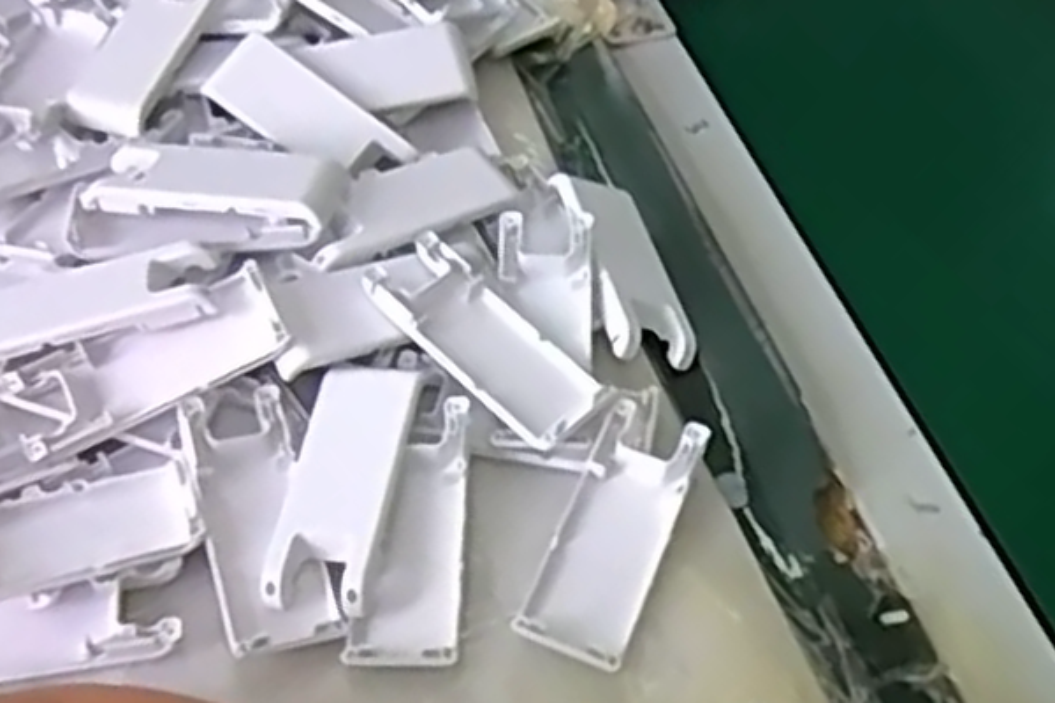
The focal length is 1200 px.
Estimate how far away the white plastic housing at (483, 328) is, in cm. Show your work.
Edges: (374, 269), (558, 442)
Real size ≈ 10.0 cm
Size in the image = sqrt((558 - 374)^2 + (442 - 269)^2) = 253 px
Depth = focal length * real size / size in the image = 1200 * 10.0 / 253 = 47.4 cm
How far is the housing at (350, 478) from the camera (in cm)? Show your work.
Edges: (346, 367), (283, 608)
Real size ≈ 9.2 cm
Size in the image = sqrt((346 - 283)^2 + (608 - 367)^2) = 249 px
Depth = focal length * real size / size in the image = 1200 * 9.2 / 249 = 44.3 cm
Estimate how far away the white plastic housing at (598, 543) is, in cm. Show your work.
Edges: (692, 421), (591, 665)
Real size ≈ 9.5 cm
Size in the image = sqrt((692 - 591)^2 + (665 - 421)^2) = 264 px
Depth = focal length * real size / size in the image = 1200 * 9.5 / 264 = 43.2 cm
